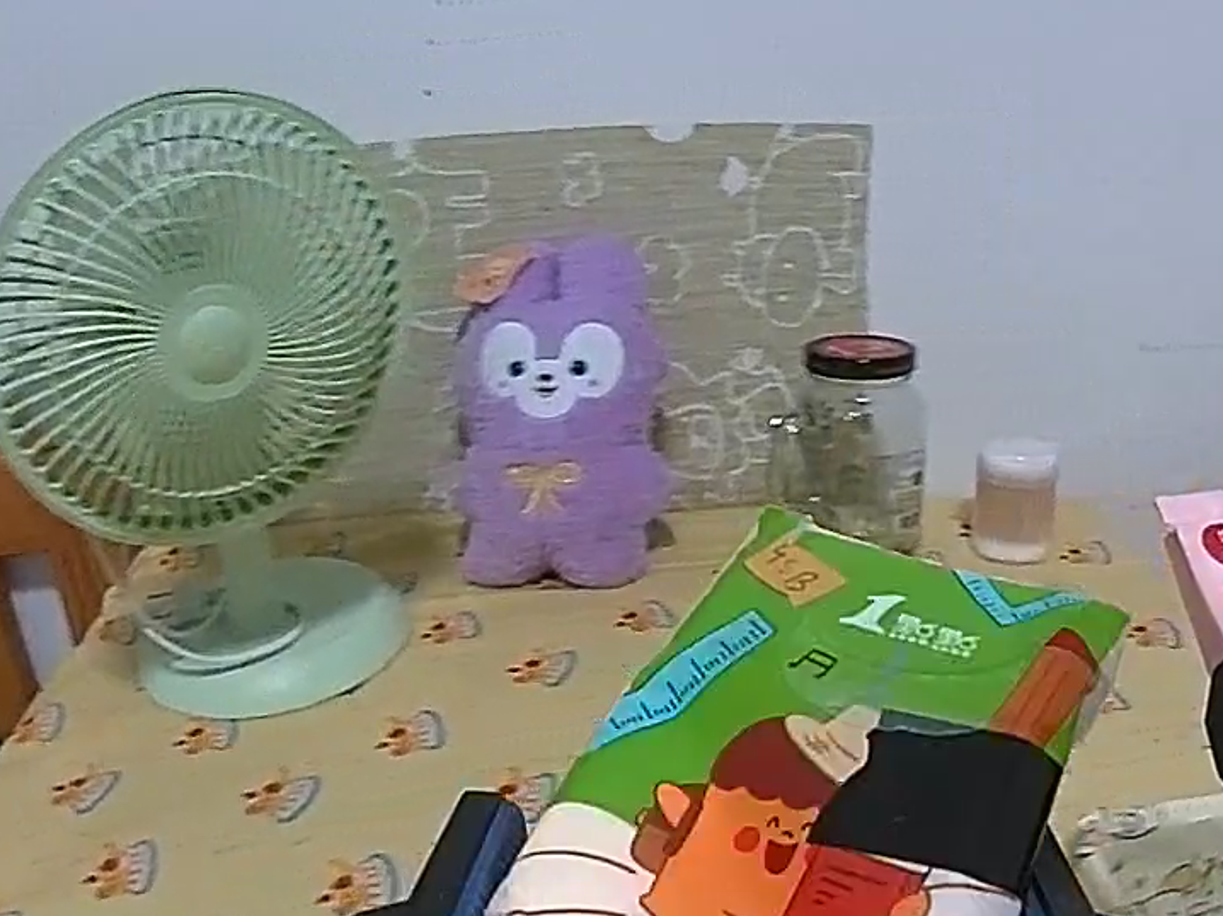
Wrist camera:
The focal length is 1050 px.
Q: If some code reports x(the green desk fan) > x(the purple plush rabbit) for this photo, which way across the image, left or right, does its x-axis run?
1: left 2: right
A: 1: left
Q: If the arm is centered on the purple plush rabbit and needs to be centered on the green desk fan, does it move right or left in the camera view?
1: left 2: right
A: 1: left
